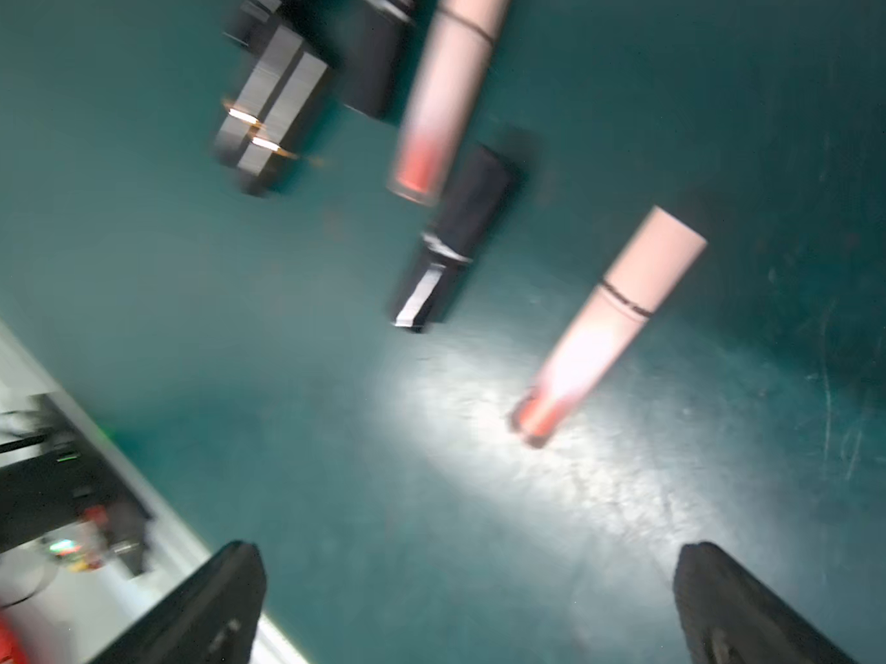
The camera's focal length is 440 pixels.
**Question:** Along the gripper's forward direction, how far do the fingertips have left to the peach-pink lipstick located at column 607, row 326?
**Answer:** 0.073 m.

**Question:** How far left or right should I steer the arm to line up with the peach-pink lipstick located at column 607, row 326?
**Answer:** Right 0.050 m.

